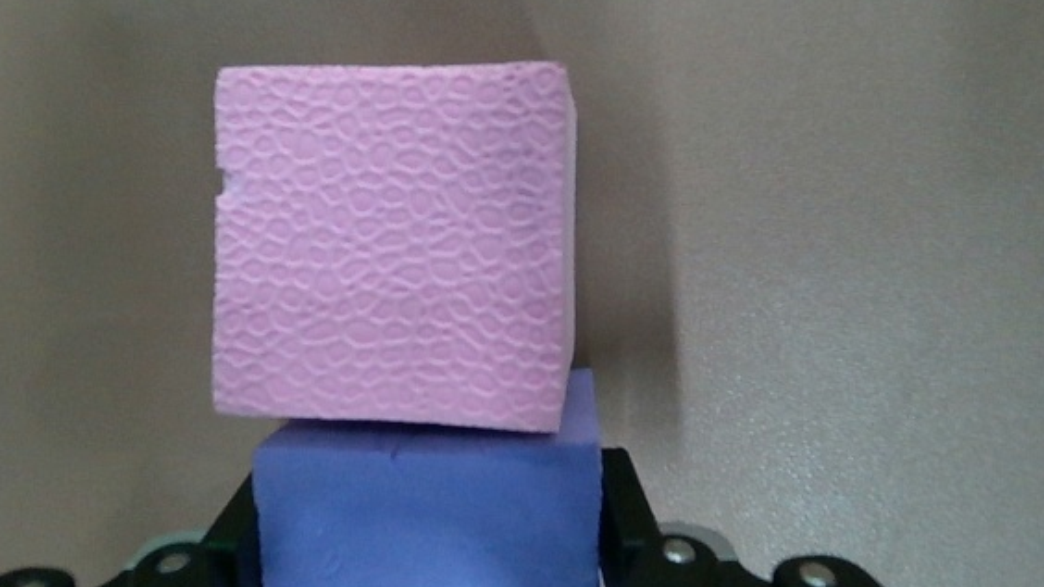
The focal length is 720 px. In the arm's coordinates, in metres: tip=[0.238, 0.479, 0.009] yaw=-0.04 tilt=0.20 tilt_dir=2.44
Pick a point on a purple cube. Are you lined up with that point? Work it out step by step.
Purple cube: at (428, 536)
Going straight down, the gripper lands at: (445, 474)
Gap right in the picture ≈ 0.007 m, ignoring height (the point only appears left of the landing spot because of the viewpoint)
Gap up in the picture ≈ 0.006 m, ignoring height (the point only appears below the landing spot because of the viewpoint)
Picture right, in the arm's axes = (cos(yaw), sin(yaw)) = (cos(-0.04), sin(-0.04)) = (0.999, -0.040)
Picture up, in the arm's axes = (-sin(yaw), cos(yaw)) = (0.040, 0.999)
Move = gap right × picture right + gap up × picture up = 0.007 × (0.999, -0.040) + 0.006 × (0.040, 0.999) = (0.007, 0.006) m
New position = tip + move = (0.238, 0.479) + (0.007, 0.006) = (0.245, 0.485) m
Distance to move = √(0.007² + 0.006²) = 0.009 m
Lined up (within 0.02 m)? 0.009 < 0.02, so yes
